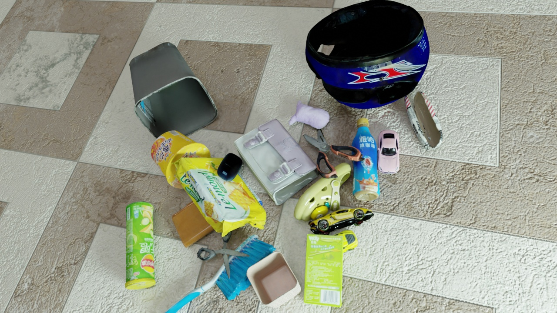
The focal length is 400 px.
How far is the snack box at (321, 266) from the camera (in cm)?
91.2
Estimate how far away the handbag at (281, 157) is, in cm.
104.7
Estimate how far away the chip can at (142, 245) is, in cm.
102.4
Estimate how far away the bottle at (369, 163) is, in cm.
101.4
